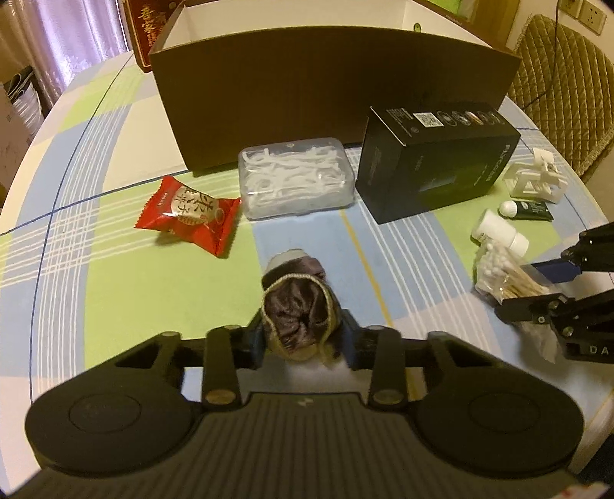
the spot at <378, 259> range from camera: 19.9 centimetres
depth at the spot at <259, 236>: 20.7 centimetres
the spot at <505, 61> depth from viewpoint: 18.4 centimetres
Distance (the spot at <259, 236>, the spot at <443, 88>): 21.1 centimetres
